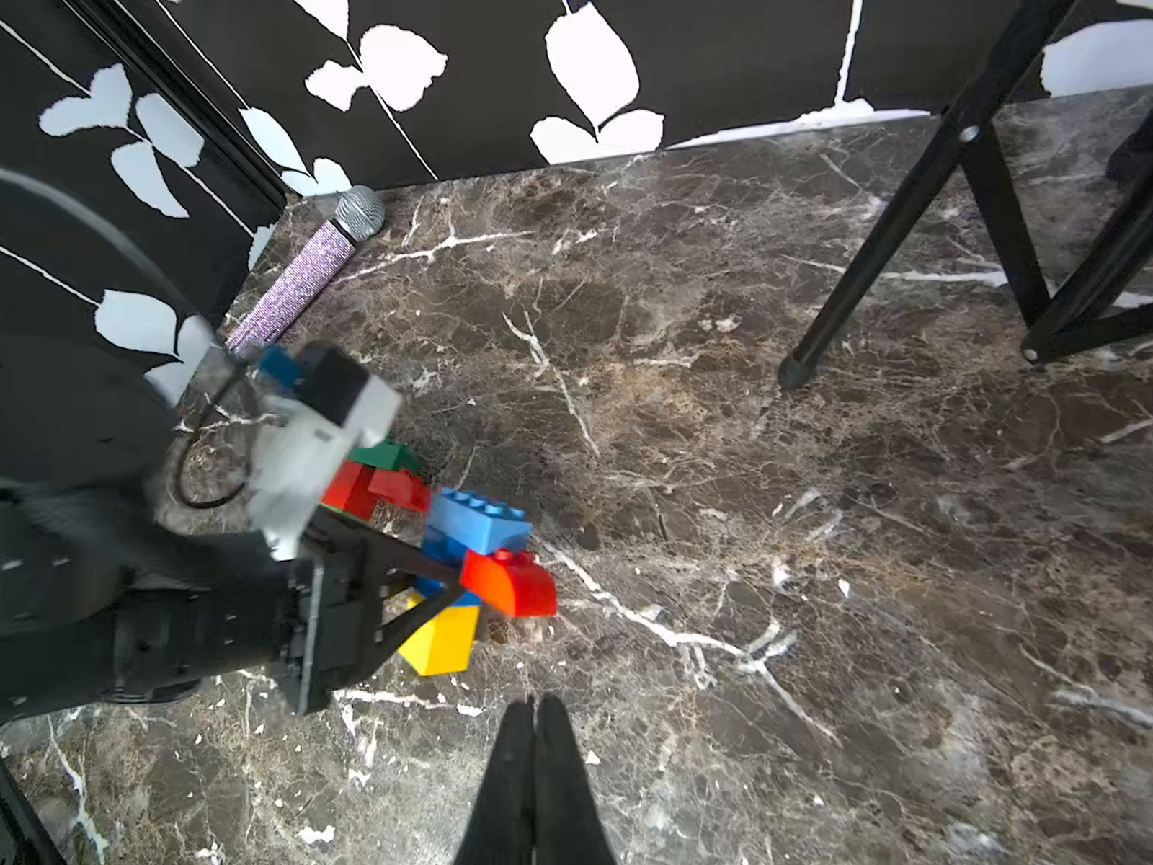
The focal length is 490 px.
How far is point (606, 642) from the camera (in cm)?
30.0
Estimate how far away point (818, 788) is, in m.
0.233
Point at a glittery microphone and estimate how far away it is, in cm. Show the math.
Pixel: (357, 220)
Edge pixels: (249, 351), (375, 193)
Apparent size = √((375 - 249)² + (351 - 193)²) = 202 px
True size ≈ 22.5 cm
Depth = focal length × true size / apparent size = 490 × 22.5 / 202 = 54.6 cm
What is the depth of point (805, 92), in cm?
38.9
